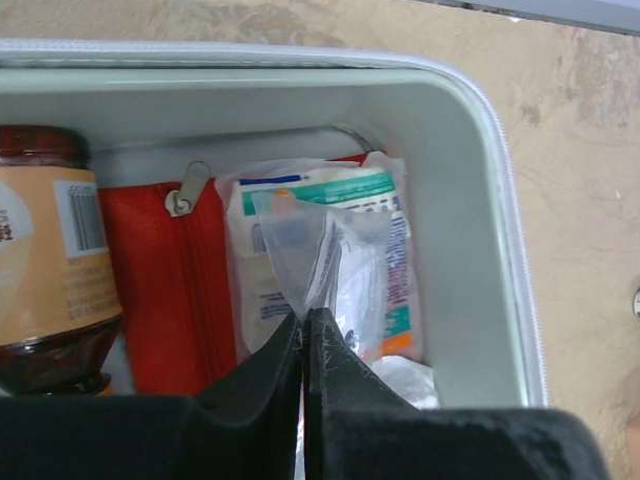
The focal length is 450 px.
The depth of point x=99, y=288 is 14cm.
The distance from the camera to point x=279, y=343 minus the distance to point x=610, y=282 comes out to -27cm.
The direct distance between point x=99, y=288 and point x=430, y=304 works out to 15cm.
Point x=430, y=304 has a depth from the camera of 23cm.
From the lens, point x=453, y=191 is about 20cm away.
